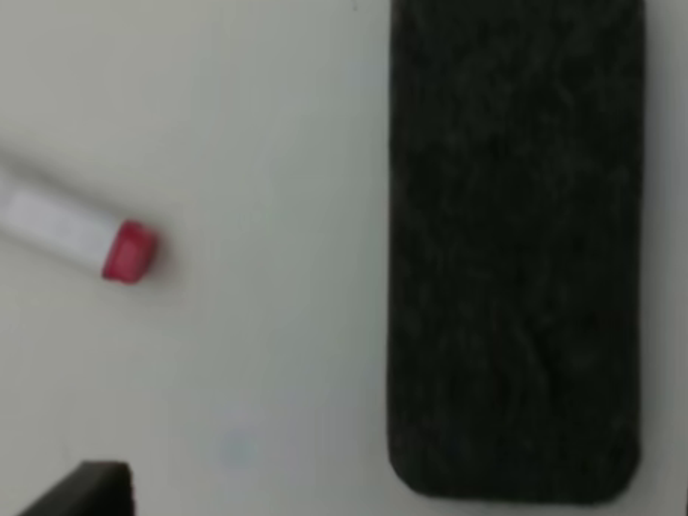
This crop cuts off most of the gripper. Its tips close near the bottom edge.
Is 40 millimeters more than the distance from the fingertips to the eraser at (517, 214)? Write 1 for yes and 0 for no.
0
